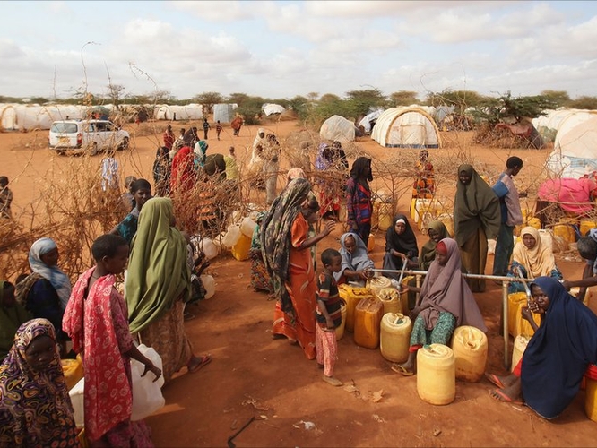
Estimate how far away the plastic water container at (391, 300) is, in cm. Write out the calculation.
Edges: (389, 287), (389, 312)
True span ≈ 27.2 cm
Span in pixels = 312 − 287 = 25 px
Focal length ≈ 430 px
Depth = focal length × true span / span in pixels = 430 × 27.2 / 25 = 467.8 cm
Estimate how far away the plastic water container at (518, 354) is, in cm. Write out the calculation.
Edges: (527, 336), (511, 371)
True span ≈ 33.2 cm
Span in pixels = √((527 − 511)² + (371 − 336)²) = 38 px
Depth = focal length × true span / span in pixels = 430 × 33.2 / 38 = 375.7 cm
